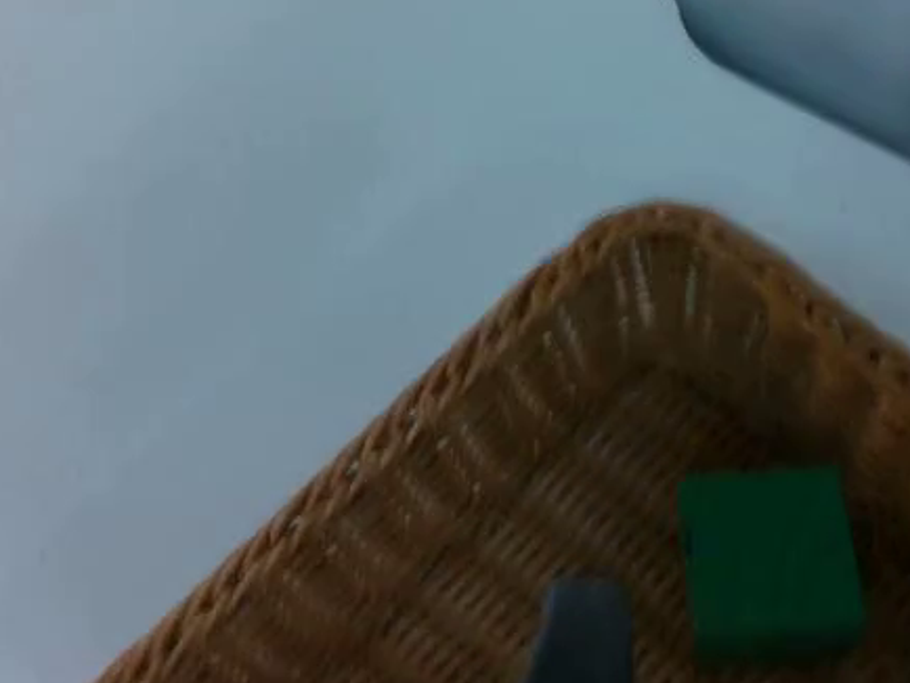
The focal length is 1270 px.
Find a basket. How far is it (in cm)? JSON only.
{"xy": [669, 348], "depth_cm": 44.2}
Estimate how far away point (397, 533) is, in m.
0.41
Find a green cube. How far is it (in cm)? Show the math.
Pixel: (772, 564)
Edges: (761, 472), (783, 659)
Size in pixels = √((783 - 761)² + (659 - 472)²) = 188 px
Real size ≈ 5.6 cm
Distance from the camera = focal length · real size / size in pixels = 1270 · 5.6 / 188 = 37.8 cm
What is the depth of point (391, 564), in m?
0.42
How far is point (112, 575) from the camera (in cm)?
45.3
